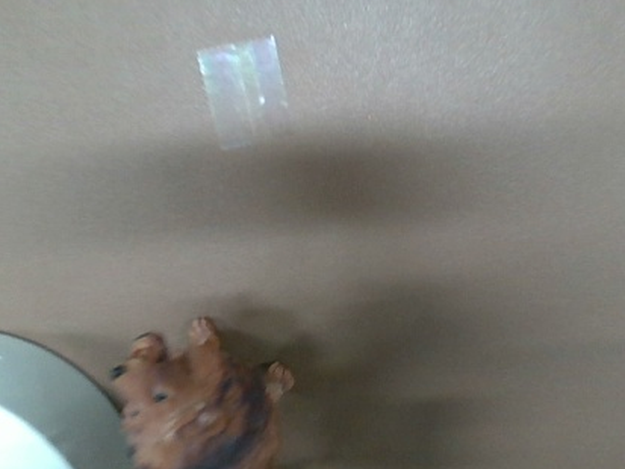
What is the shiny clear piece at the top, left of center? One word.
Tape
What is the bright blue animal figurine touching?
The animal figurine is orange-brown, not blue.
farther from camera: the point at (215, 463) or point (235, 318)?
Point (235, 318) is further away.
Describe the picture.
A small orange-brown animal figurine lies on a plain brownish surface beside a rounded grey and white object, with a piece of clear shiny tape or film farther up.
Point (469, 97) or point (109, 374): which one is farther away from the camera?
Point (109, 374) is the more distant one.
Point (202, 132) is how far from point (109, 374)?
Around 9.3cm.
